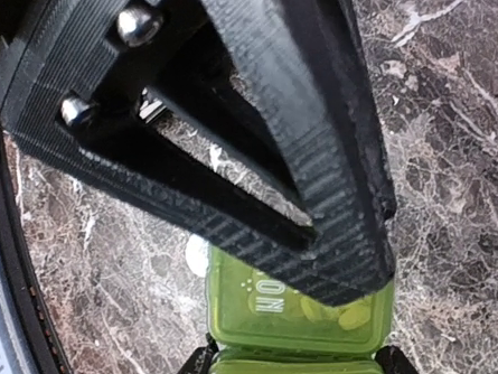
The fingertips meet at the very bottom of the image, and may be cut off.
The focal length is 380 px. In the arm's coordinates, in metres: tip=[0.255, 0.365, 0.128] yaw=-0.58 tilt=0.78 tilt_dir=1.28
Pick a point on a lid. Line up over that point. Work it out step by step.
Lid: at (254, 310)
Going straight down, the gripper lands at: (296, 365)
Gap right in the picture ≈ -0.005 m
Gap up in the picture ≈ 0.017 m
Picture right, in the arm's axes = (cos(yaw), sin(yaw)) = (cos(-0.58), sin(-0.58)) = (0.836, -0.548)
Picture up, in the arm's axes = (-sin(yaw), cos(yaw)) = (0.548, 0.836)
Move = gap right × picture right + gap up × picture up = -0.005 × (0.836, -0.548) + 0.017 × (0.548, 0.836) = (0.005, 0.017) m
New position = tip + move = (0.255, 0.365) + (0.005, 0.017) = (0.260, 0.382) m
Distance to move = √(0.005² + 0.017²) = 0.018 m
Lined up before the move (within 0.02 m)? 0.018 < 0.02, so yes
